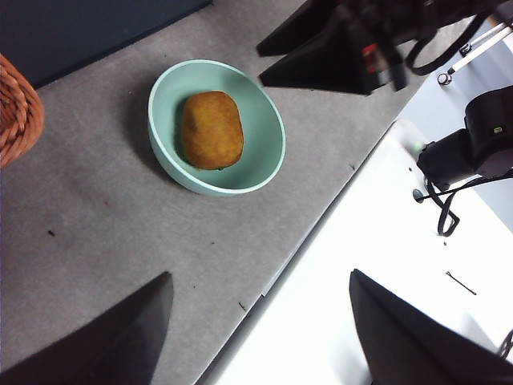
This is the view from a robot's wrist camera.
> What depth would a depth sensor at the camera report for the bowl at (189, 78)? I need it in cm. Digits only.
31.7
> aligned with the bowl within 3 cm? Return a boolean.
false
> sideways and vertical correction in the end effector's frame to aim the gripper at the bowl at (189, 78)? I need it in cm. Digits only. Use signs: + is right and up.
[-6.5, 5.4]
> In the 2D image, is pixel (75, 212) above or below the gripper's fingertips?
above
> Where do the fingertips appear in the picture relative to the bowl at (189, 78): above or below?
below
